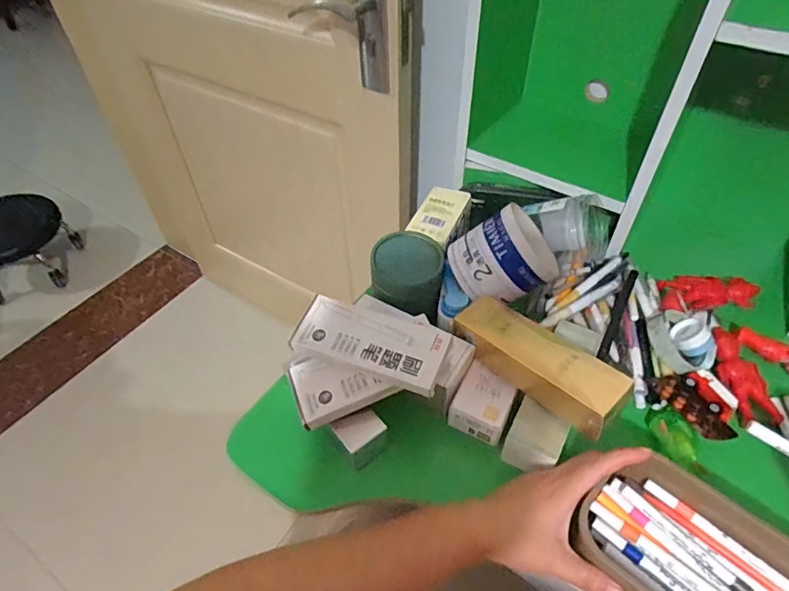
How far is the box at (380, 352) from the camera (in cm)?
48.9
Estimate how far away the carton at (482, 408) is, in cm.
50.6
